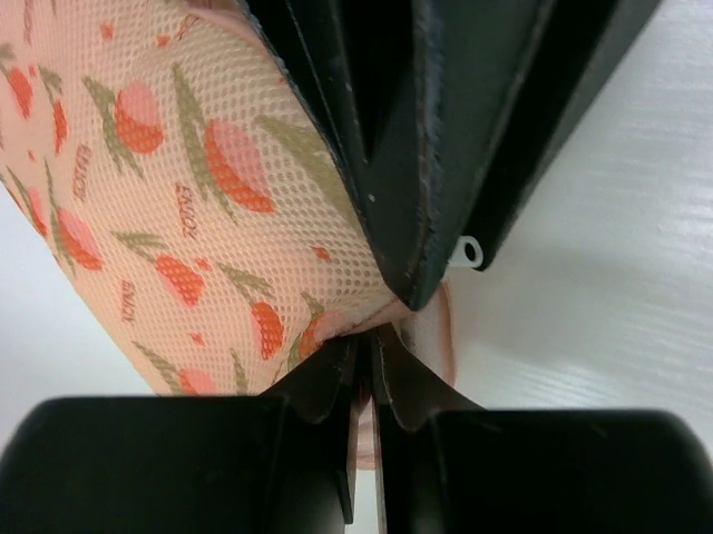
Comparing pixel (x=240, y=149) with pixel (x=423, y=285), the nearer to the camera is pixel (x=423, y=285).
Comparing pixel (x=633, y=100) with pixel (x=403, y=256), the nearer to the camera is pixel (x=403, y=256).
Comparing pixel (x=3, y=369) with pixel (x=656, y=91), the nearer to the camera is pixel (x=656, y=91).
Measured from the camera, pixel (x=634, y=357) is 136 millimeters away.
distance from pixel (x=634, y=357) to pixel (x=3, y=369) is roughly 490 millimeters
Straight-line distance, pixel (x=633, y=100) to pixel (x=240, y=149): 111 millimeters.
